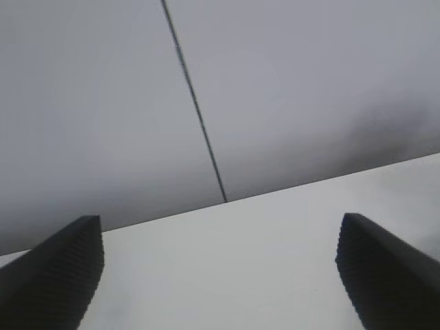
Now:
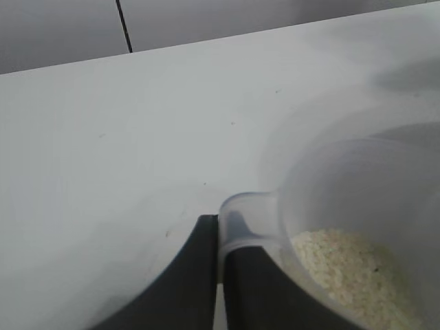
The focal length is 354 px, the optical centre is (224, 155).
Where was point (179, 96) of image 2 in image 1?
[264, 248]
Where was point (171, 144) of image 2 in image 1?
[263, 298]
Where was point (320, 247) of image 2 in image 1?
out of view
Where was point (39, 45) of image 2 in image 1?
[152, 184]
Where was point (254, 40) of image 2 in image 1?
[318, 185]
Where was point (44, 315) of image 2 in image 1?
out of view
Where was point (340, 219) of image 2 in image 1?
out of view
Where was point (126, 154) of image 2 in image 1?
[232, 307]
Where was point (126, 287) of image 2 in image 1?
out of view
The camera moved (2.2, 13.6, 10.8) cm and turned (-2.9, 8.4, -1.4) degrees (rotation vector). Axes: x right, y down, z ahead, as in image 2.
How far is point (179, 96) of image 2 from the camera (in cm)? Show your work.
Same point in image 1: (264, 248)
Lens distortion: small
Corrected for the turn = (264, 248) rotated by (2.9, -8.4, 1.4) degrees = (210, 229)
Disparity in y = 229 - 96 = 133 px
Pixels from centre = 229 - 155 = 74 px
Depth = (focal length · move down - pixels from centre · move ahead) / disparity = (354 · 13.6 - 74 · 10.8) / 133 = (4814.4 - 799.2) / 133 = 4015.2 / 133 = 30.2 cm
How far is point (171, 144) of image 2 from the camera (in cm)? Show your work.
Same point in image 1: (263, 298)
Lens distortion: small
Corrected for the turn = (263, 298) rotated by (2.9, -8.4, 1.4) degrees = (207, 277)
Disparity in y = 277 - 144 = 133 px
Pixels from centre = 277 - 155 = 122 px
Depth = (focal length · move down - pixels from centre · move ahead) / disparity = (354 · 13.6 - 122 · 10.8) / 133 = (4814.4 - 1317.6) / 133 = 3496.8 / 133 = 26.3 cm
